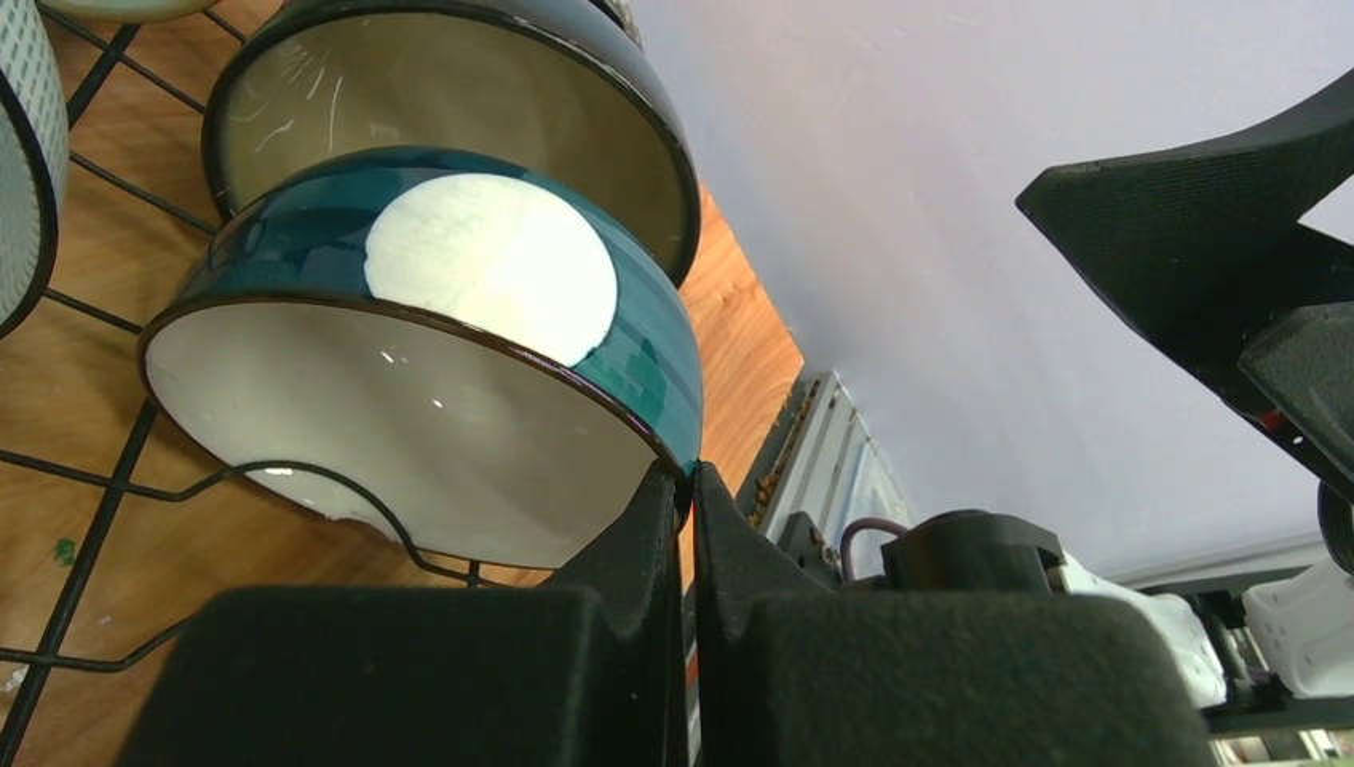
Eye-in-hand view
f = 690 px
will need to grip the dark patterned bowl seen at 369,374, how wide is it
90 mm
